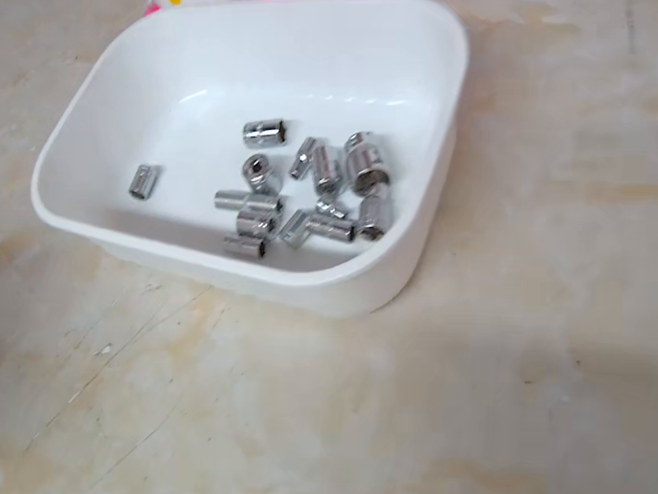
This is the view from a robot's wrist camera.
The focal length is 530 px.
Of point (232, 26) and point (595, 339), which is a longer way from the camera?
Answer: That's point (232, 26).
Depth to point (363, 240), please.
Answer: I'd say 11.8 inches.
Tell me how far into the scene point (466, 393) sits, measured from the camera.
Answer: Estimated at 9.8 inches.
I need the actual distance from point (466, 393) to point (232, 26), not the on-screen one.
Answer: 10.0 inches
Find the distance between point (223, 337) and the camera.
Answer: The depth is 11.8 inches.
Let me check the distance from point (363, 240) to point (171, 195).
Answer: It comes to 5.8 inches.
How far from the camera would you say point (171, 195) is?
Answer: Around 14.2 inches.
Distance from camera to point (76, 214): does it exceed 7.2 inches?
Answer: Yep
